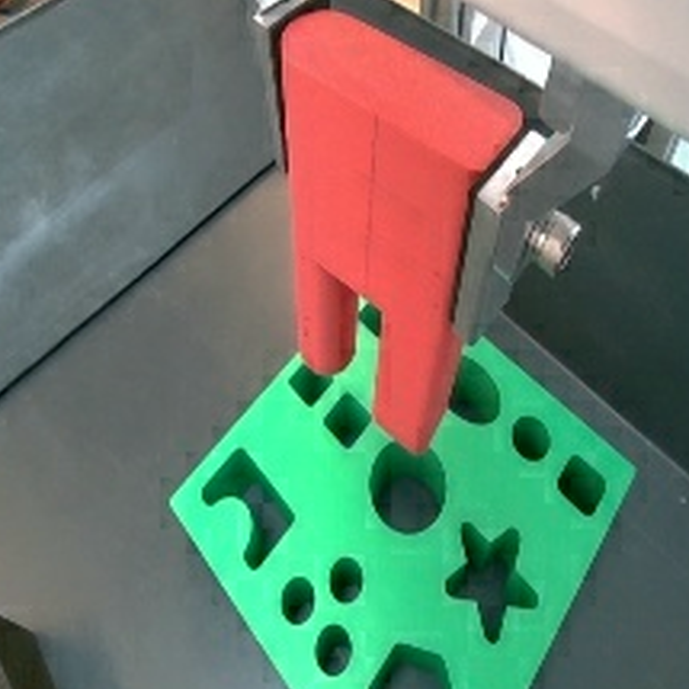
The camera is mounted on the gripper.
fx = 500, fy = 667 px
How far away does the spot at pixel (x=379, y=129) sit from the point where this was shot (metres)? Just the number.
0.111
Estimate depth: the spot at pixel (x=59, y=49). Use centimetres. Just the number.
43.1
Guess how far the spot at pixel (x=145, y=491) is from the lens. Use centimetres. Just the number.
41.3
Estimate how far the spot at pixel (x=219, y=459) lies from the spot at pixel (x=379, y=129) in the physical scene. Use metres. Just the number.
0.290
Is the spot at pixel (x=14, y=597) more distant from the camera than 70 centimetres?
No
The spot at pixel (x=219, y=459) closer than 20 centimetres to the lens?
No
